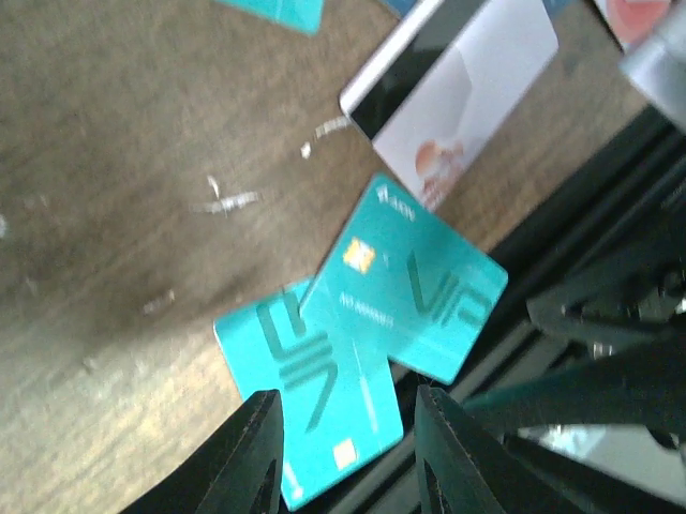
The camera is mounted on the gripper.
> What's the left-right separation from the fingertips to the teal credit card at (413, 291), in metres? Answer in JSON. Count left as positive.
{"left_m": -0.024}
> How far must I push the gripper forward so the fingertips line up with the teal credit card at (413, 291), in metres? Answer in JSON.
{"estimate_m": 0.067}
